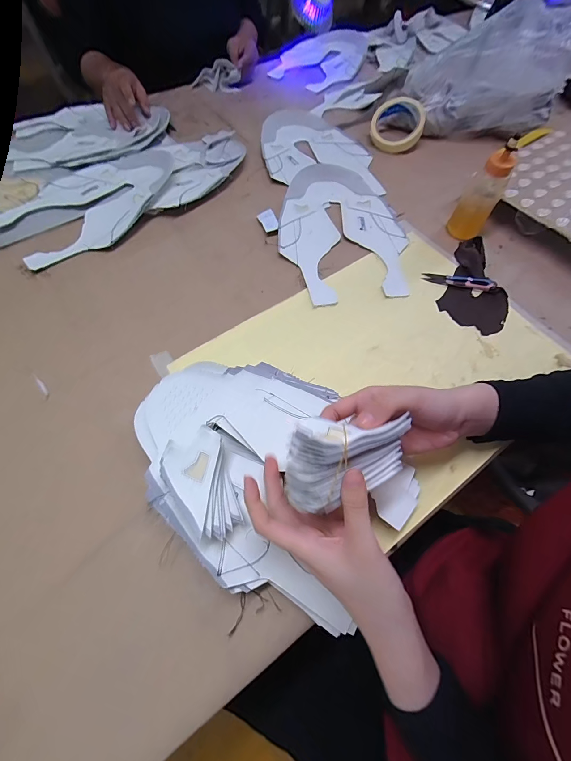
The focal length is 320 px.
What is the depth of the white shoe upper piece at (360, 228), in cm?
51.3
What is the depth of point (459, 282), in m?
0.457
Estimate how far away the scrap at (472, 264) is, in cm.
46.4
